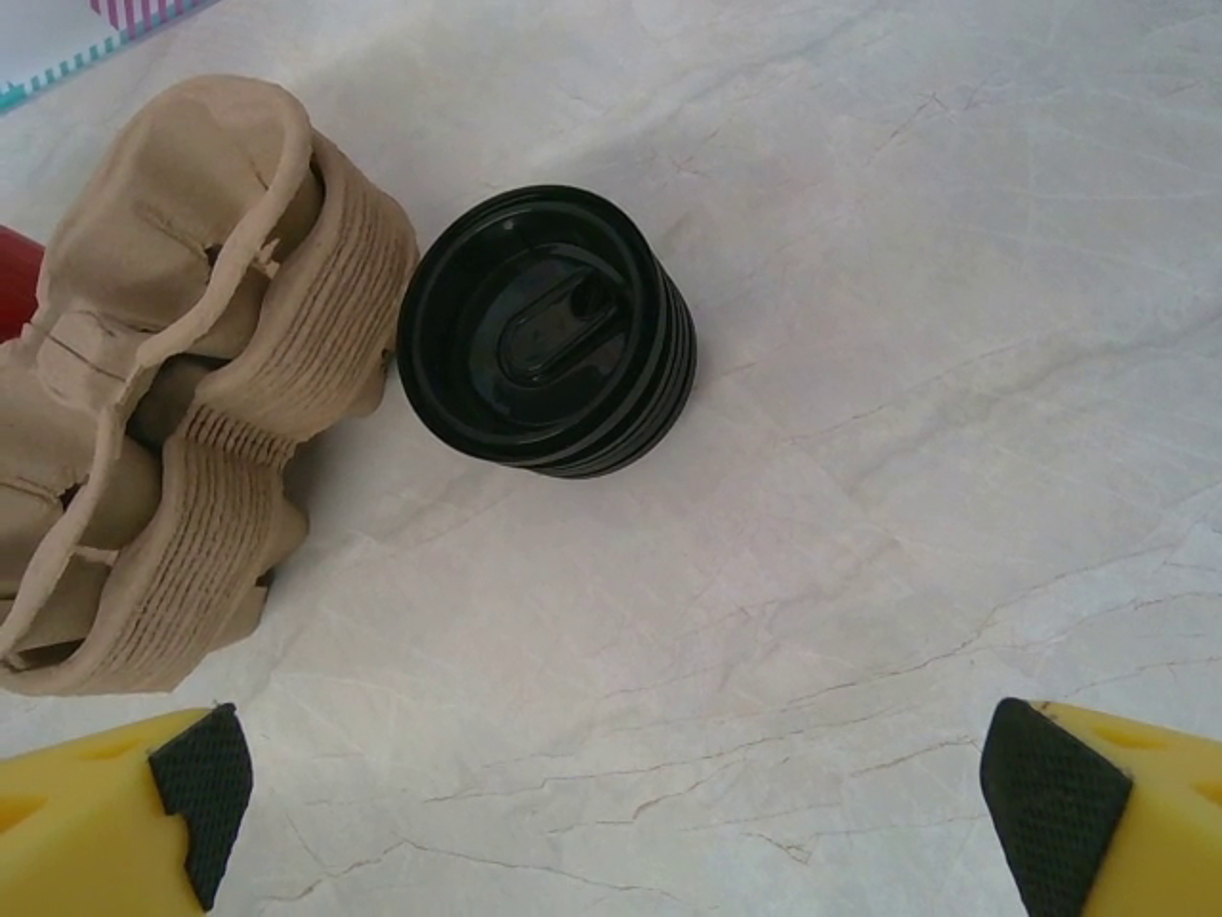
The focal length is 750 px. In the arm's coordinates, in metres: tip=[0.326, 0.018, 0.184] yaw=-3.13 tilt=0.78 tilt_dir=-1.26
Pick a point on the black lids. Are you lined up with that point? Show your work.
Black lids: at (545, 329)
Spot straight below the gripper: (758, 700)
Error right in the image ~ -0.056 m
Error up in the image ~ 0.119 m
Image right, in the arm's axes = (cos(yaw), sin(yaw)) = (cos(-3.13), sin(-3.13)) = (-1.000, -0.012)
Image up, in the arm's axes = (-sin(yaw), cos(yaw)) = (0.012, -1.000)
Move = error right * image right + error up * image up = -0.056 * (-1.000, -0.012) + 0.119 * (0.012, -1.000) = (0.057, -0.118) m
Goal = tip + move = (0.326, 0.018) + (0.057, -0.118) = (0.383, -0.100) m
Distance to move = sqrt(0.057**2 + (-0.118)**2) = 0.131 m
Lined up (within 0.02 m)? 0.131 >= 0.02, so no
